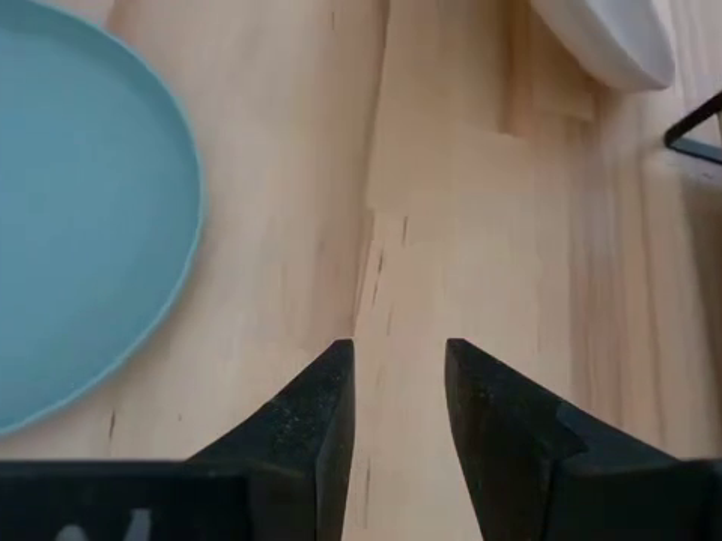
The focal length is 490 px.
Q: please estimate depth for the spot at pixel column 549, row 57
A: I'd estimate 30.0 cm.
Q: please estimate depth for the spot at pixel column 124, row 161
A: I'd estimate 21.0 cm.
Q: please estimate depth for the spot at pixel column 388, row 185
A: I'd estimate 24.2 cm.
